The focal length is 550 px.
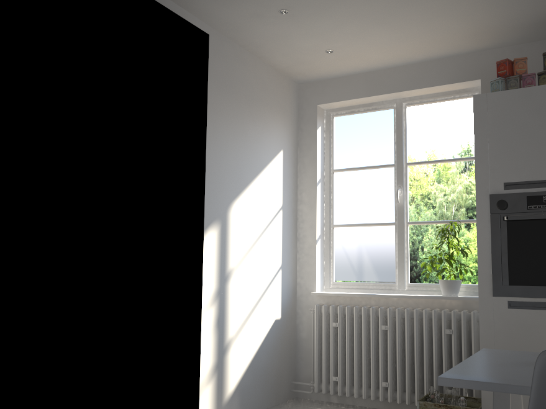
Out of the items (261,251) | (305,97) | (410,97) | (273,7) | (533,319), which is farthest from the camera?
(305,97)

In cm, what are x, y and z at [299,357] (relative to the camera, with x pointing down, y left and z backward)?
(123, -21, -438)

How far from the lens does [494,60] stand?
3902 mm

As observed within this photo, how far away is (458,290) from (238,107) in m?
1.99

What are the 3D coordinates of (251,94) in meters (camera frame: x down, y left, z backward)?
(-0.80, 0.15, -4.02)

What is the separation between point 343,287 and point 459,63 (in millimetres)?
1920

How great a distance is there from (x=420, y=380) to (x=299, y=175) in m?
1.84

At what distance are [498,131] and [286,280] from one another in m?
1.91

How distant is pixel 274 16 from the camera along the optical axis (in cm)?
346

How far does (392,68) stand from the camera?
4276 millimetres

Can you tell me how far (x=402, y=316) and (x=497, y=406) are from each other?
6.97 ft

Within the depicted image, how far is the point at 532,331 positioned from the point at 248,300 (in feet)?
5.89

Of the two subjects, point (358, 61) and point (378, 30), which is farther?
point (358, 61)

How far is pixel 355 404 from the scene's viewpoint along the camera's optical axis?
4109 millimetres

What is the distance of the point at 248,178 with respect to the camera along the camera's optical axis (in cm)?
392

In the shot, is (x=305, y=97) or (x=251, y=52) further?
(x=305, y=97)

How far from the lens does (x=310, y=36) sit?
374 cm

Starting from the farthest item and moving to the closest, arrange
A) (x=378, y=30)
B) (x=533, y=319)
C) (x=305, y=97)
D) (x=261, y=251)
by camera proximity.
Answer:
(x=305, y=97) → (x=261, y=251) → (x=378, y=30) → (x=533, y=319)

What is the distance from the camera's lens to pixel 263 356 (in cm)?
397

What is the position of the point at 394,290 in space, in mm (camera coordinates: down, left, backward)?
(663, -935, -4218)

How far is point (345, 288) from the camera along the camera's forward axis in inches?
174

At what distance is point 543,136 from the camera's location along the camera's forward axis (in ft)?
10.5

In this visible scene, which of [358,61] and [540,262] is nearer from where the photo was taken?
[540,262]
